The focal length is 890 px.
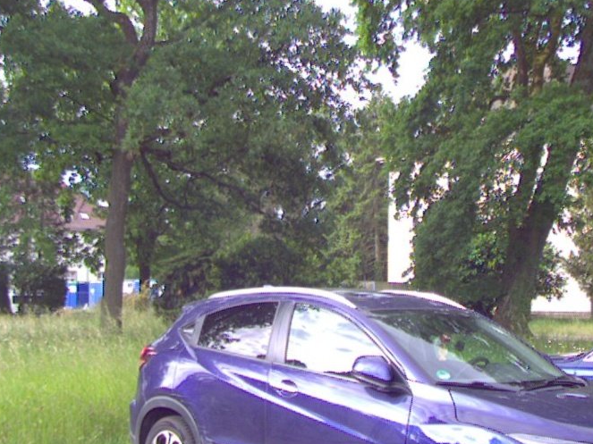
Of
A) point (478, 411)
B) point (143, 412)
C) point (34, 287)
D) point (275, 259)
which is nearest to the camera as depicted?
point (478, 411)

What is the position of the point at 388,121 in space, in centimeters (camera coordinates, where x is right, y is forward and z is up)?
(338, 3353, 352)

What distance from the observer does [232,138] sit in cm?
2589

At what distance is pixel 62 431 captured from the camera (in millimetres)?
7386

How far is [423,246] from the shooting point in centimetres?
2758

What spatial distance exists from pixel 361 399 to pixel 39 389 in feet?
12.9

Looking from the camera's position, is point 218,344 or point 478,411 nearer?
point 478,411

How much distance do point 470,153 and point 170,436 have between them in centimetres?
2004

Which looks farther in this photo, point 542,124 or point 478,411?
point 542,124

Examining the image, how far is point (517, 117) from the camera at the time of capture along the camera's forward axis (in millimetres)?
24678

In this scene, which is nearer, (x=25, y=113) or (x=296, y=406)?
(x=296, y=406)

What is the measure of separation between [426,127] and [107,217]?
15460mm

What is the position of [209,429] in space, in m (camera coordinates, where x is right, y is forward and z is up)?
(-0.59, 5.89, -1.35)

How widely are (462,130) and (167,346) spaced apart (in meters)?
23.1

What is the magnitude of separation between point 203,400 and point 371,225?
6413 cm

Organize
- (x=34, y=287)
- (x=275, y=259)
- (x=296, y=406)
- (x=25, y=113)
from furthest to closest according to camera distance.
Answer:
(x=34, y=287) > (x=275, y=259) > (x=25, y=113) > (x=296, y=406)

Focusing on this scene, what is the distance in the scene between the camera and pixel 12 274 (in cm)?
4405

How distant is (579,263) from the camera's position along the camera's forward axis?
45.4 metres

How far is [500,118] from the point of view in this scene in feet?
80.9

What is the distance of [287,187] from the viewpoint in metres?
28.8

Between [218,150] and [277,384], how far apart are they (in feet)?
78.8

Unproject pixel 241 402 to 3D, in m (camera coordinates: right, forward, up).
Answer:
(-0.36, 5.69, -1.13)

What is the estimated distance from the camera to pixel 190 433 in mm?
6058
